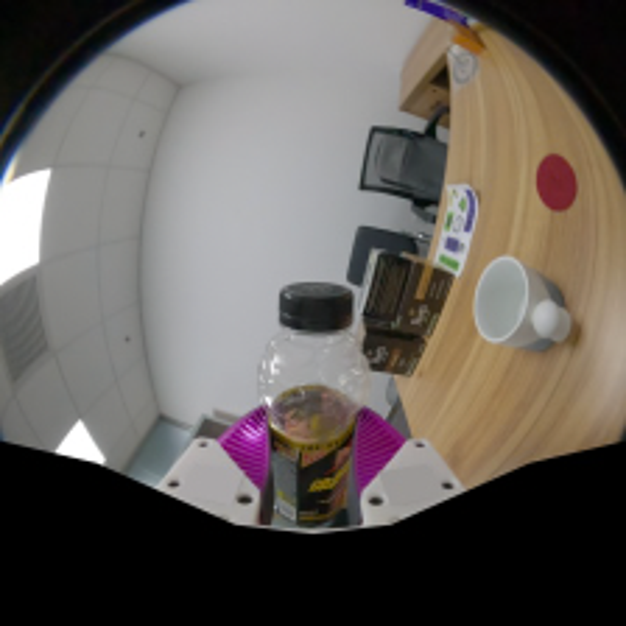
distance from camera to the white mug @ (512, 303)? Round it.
Approximately 9 in.
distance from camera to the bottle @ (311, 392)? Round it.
Approximately 4 in.
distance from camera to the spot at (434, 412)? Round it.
Approximately 16 in.
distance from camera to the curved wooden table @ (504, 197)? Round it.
Approximately 10 in.
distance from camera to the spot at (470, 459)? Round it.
Approximately 10 in.
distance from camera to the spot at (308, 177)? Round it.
Approximately 59 in.
